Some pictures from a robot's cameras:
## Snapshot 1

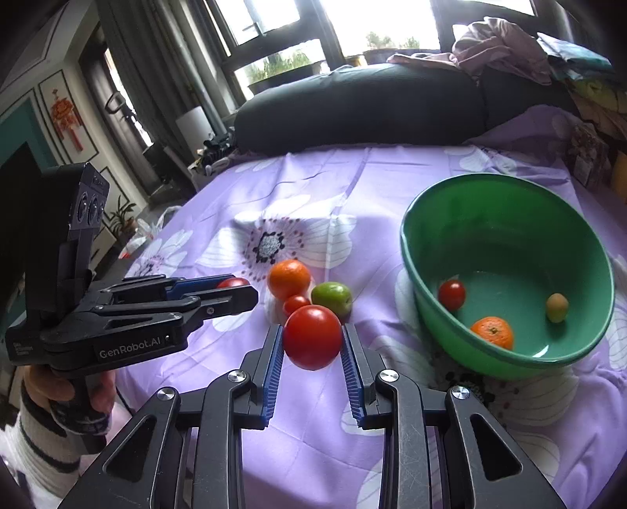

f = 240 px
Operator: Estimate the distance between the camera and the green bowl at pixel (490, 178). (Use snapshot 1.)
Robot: 191mm.
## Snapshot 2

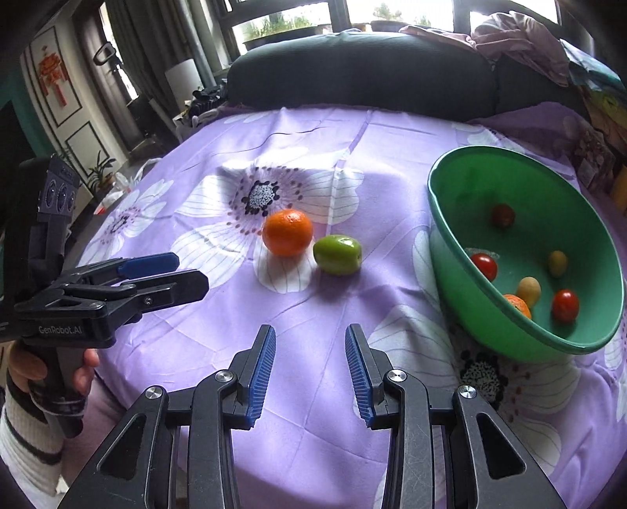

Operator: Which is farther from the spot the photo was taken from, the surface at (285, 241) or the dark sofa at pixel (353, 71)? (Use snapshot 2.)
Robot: The dark sofa at pixel (353, 71).
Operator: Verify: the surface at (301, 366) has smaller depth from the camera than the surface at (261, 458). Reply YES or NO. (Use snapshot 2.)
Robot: NO.
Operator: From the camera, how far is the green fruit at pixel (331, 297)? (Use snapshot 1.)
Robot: 217mm.
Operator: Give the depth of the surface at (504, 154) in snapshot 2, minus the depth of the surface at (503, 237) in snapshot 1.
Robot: -47mm.
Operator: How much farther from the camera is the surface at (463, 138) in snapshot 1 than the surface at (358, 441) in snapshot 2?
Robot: 313mm.
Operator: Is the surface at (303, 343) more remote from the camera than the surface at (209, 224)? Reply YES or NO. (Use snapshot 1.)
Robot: NO.
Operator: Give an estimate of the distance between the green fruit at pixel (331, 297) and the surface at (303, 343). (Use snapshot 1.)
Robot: 114mm.
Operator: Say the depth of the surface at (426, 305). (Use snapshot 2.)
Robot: 141mm.
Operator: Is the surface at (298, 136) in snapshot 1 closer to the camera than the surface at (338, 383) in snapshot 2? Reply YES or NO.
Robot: NO.
